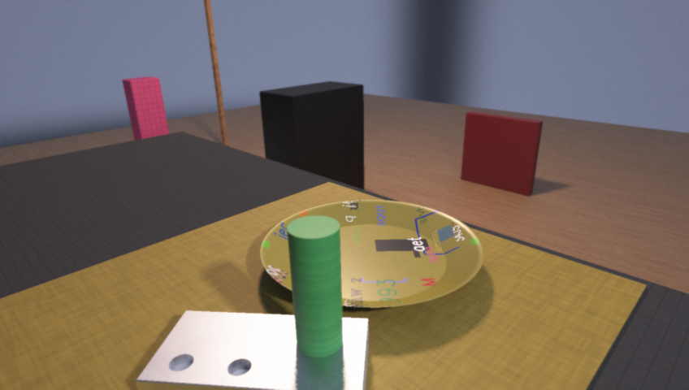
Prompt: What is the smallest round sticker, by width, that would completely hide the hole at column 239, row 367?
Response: 1.2 centimetres

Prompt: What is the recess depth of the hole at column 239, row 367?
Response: 0.7 centimetres

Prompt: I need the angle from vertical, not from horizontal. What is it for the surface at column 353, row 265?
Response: 90°

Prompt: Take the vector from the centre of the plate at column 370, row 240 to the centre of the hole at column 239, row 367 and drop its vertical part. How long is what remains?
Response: 14.6 centimetres

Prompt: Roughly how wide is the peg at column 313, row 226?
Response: 2.5 centimetres

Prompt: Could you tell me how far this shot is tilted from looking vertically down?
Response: 68°

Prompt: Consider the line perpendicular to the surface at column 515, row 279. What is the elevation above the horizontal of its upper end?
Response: 90°

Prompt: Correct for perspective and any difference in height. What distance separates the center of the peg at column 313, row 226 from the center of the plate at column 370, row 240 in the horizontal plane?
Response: 11.5 centimetres

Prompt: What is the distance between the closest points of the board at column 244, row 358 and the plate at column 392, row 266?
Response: 1.0 centimetres

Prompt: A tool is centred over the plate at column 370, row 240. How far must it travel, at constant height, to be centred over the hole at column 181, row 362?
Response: 16.0 centimetres

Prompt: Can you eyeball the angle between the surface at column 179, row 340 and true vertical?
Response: 90°

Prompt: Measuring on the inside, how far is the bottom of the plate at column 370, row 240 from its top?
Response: 1.4 centimetres

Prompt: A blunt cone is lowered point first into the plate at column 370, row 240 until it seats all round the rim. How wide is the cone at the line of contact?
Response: 16.3 centimetres

